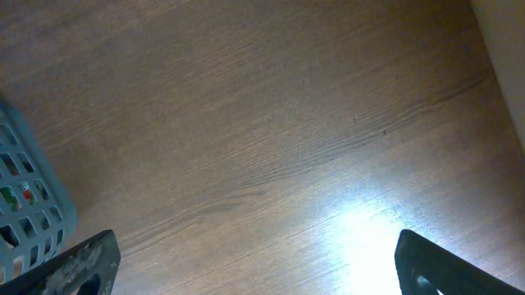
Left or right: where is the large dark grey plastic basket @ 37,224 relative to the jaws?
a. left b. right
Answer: a. left
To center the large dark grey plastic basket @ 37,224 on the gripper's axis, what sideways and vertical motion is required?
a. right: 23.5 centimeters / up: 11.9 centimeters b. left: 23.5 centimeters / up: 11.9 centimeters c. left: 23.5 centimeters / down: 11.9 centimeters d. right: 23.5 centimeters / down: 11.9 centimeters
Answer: c. left: 23.5 centimeters / down: 11.9 centimeters
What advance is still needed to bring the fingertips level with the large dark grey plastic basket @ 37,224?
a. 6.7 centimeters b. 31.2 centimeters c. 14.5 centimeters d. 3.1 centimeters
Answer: c. 14.5 centimeters
